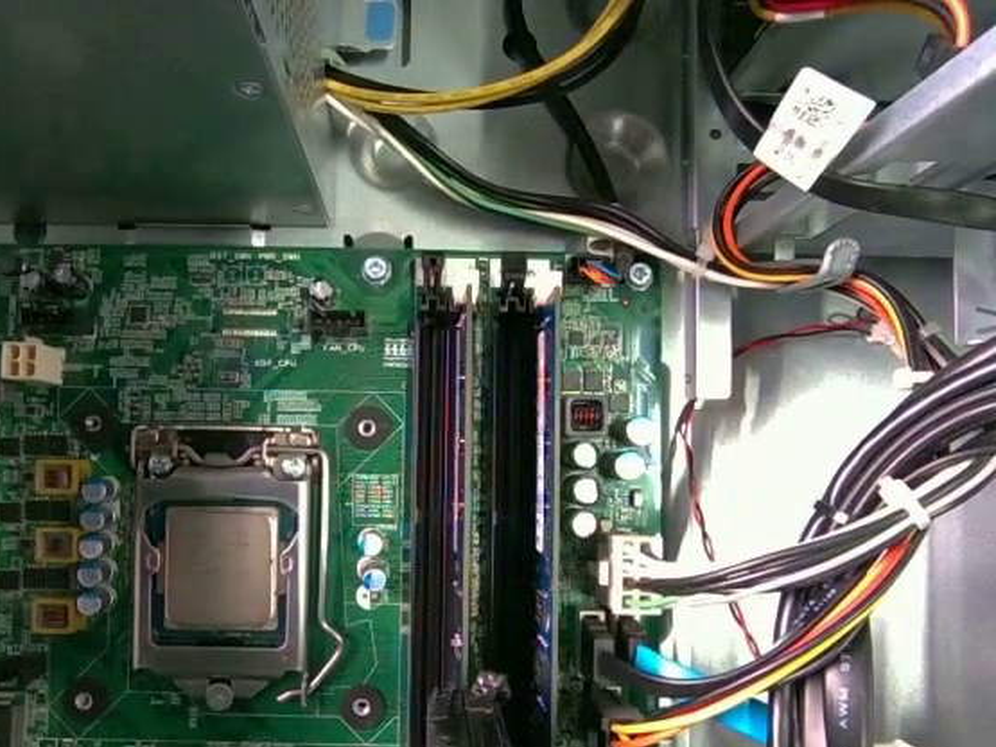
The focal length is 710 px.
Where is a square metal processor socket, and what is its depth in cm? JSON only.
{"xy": [219, 552], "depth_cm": 18.7}
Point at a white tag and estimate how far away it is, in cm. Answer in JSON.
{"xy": [819, 117], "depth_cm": 12.1}
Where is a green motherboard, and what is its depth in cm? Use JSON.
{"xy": [92, 431], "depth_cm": 19.3}
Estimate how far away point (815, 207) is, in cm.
15.1
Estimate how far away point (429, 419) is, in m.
0.192
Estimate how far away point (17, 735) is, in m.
0.189
